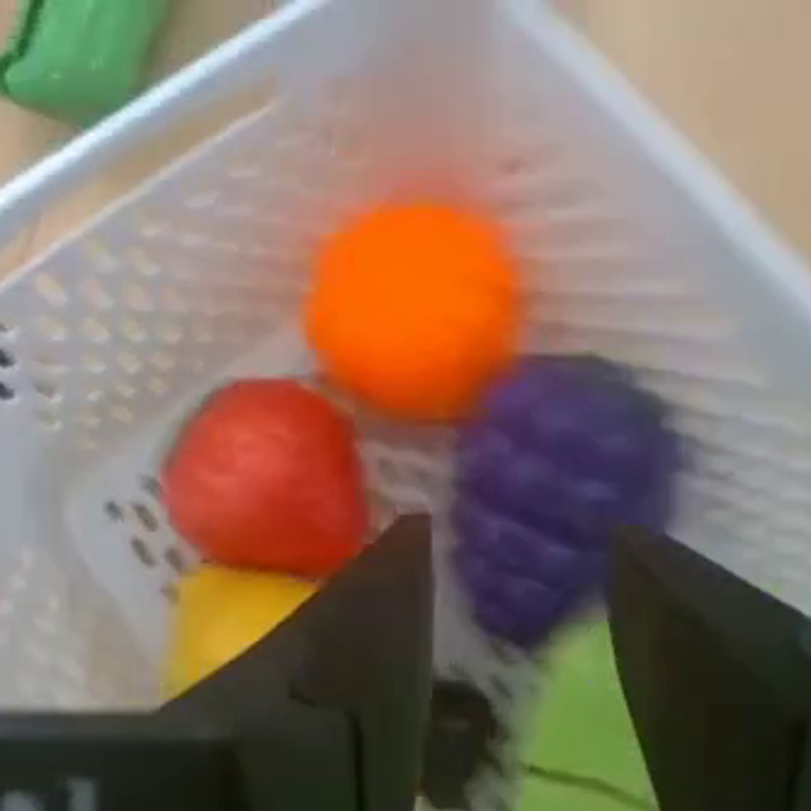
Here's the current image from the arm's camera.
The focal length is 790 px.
**Question:** How much more must the gripper move forward for its fingers to be level with the red fruit at <263, 469> in centimetres? Roughly is fine.
**Answer:** Approximately 5 centimeters.

**Question:** Whether the red fruit at <263, 469> is to the gripper's right.
**Answer:** No.

